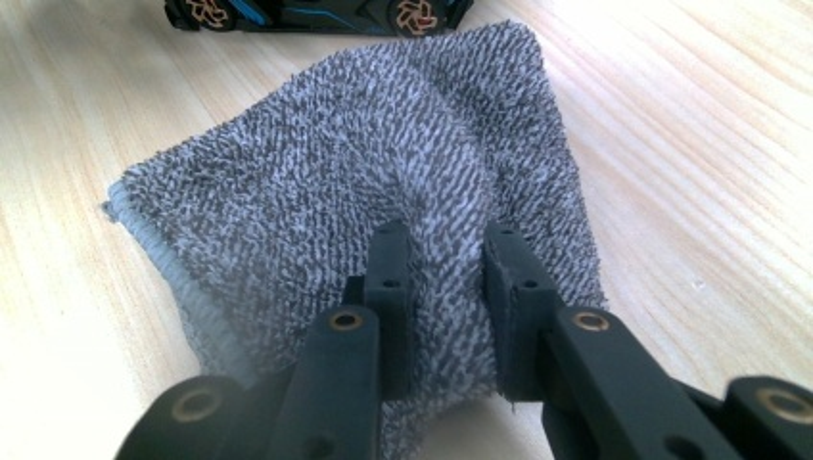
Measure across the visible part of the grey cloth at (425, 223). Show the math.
Real span ≈ 9.6 cm
Edge pixels: (195, 353), (567, 145)
Span in pixels = √((567 - 195)² + (353 - 145)²) = 426 px
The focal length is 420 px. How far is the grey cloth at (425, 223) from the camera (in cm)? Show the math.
Depth = focal length × real span / span in pixels = 420 × 9.6 / 426 = 9.5 cm
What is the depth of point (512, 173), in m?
0.097
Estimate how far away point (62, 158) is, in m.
0.163
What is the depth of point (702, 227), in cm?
13.3
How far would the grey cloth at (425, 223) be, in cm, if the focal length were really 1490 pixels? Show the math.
Depth = focal length × real span / span in pixels = 1490 × 9.6 / 426 = 33.6 cm
